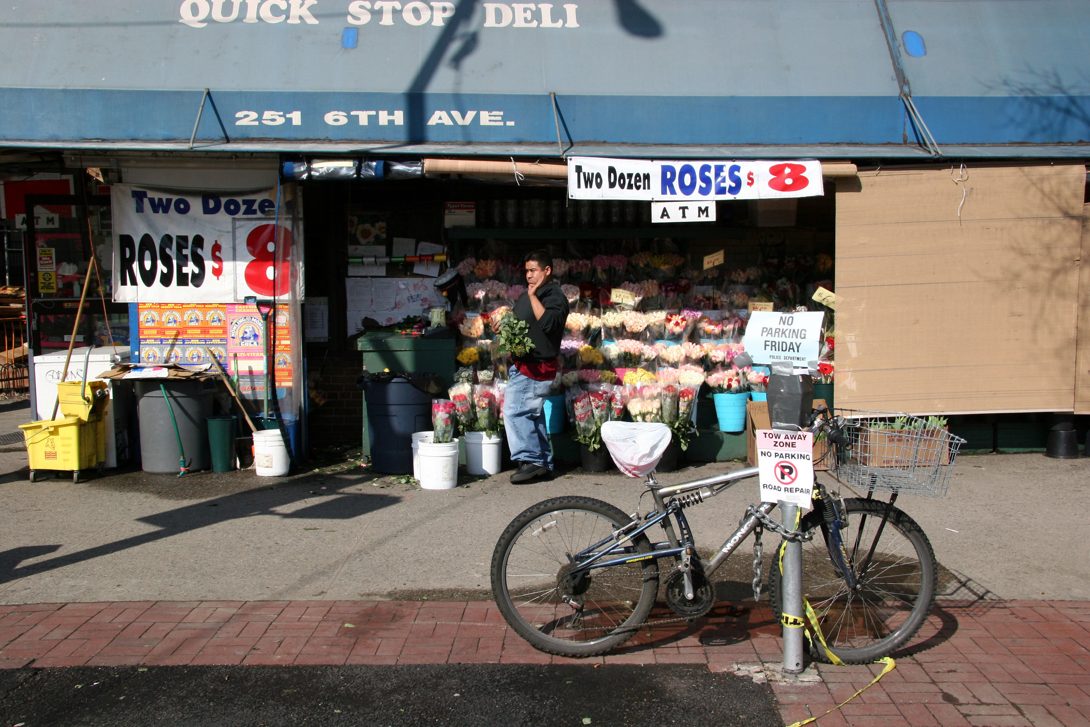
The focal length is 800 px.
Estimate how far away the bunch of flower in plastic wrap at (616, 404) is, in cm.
728.9
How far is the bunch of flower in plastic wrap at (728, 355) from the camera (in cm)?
792.6
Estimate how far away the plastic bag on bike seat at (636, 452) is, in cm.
384.2
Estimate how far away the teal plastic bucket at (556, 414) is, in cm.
744.5
